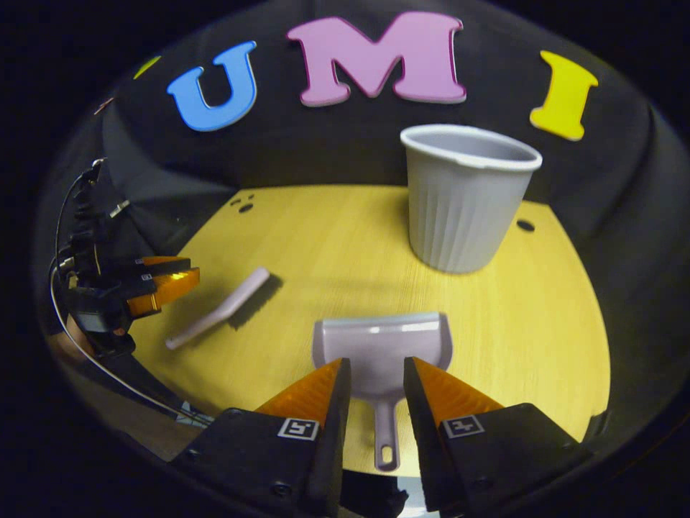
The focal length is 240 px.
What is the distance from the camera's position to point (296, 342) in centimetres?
39.7

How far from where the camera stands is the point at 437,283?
0.42m

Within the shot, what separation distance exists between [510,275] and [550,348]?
0.653 feet

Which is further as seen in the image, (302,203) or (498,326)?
(302,203)

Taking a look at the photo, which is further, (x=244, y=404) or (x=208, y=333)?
(x=208, y=333)

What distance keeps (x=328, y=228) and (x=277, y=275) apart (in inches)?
7.54

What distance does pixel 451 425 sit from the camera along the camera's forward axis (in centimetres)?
5.7

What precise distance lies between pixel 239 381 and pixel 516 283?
0.59 metres

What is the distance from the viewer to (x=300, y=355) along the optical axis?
379 millimetres

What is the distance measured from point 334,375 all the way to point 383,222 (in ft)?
1.65

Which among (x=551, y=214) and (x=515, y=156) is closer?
(x=515, y=156)

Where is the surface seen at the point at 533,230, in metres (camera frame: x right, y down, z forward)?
(0.505, -0.094, 0.467)

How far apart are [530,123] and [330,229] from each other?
61.7cm

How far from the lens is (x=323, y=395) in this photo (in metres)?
0.10

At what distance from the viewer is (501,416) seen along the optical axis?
5.2cm

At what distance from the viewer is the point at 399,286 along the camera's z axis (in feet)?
1.43

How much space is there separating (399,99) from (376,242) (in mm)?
393

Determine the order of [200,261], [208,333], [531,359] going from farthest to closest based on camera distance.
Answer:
[200,261] → [208,333] → [531,359]

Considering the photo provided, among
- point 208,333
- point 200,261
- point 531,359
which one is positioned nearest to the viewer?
point 531,359

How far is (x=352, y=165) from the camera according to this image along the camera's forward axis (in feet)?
2.04

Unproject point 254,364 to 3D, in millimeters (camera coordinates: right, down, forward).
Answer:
(-179, 222, 372)

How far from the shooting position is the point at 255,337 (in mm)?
413

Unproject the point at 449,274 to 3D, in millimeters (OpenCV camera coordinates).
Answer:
(210, 35, 430)
